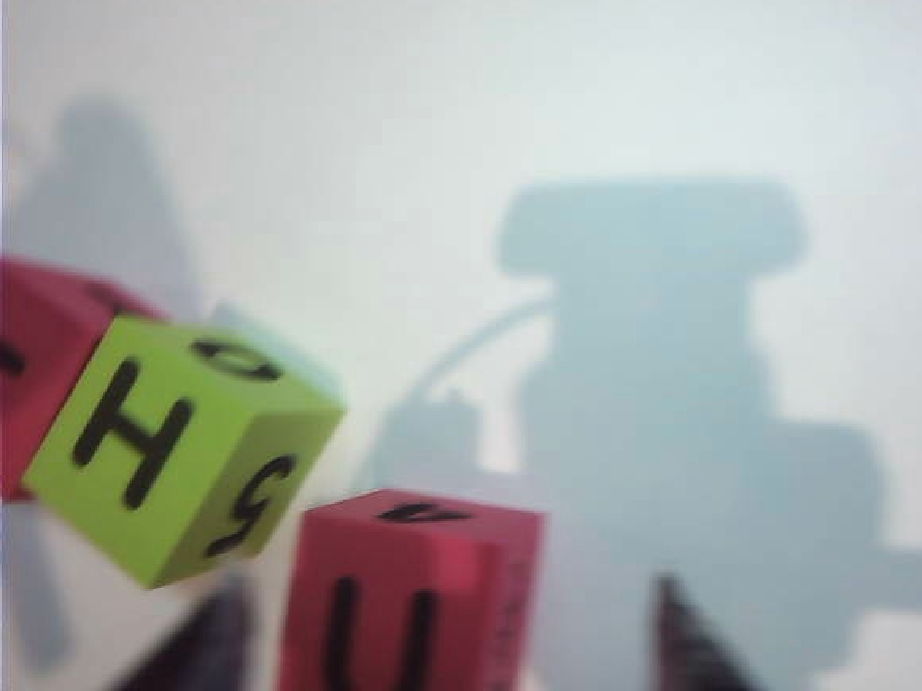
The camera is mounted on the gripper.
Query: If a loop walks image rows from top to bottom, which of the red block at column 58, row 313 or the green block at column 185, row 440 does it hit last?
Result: the green block
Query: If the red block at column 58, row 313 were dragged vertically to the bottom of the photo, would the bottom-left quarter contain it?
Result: yes
